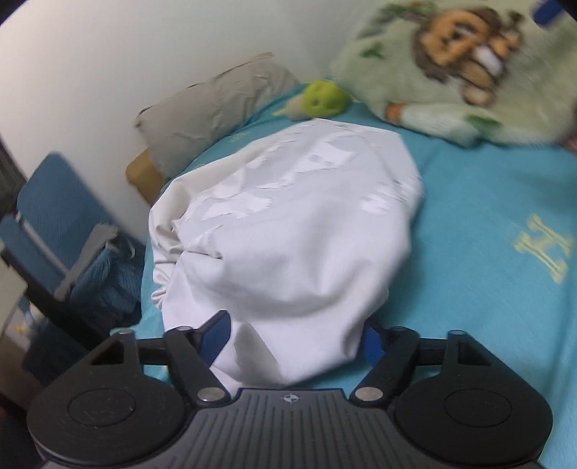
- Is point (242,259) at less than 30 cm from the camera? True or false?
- True.
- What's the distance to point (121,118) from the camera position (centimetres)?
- 92.8 cm.
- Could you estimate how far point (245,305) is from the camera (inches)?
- 5.7 in.
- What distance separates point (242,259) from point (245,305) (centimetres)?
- 2.5 cm.
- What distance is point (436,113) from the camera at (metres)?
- 0.248 m.
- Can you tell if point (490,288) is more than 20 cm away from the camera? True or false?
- False.
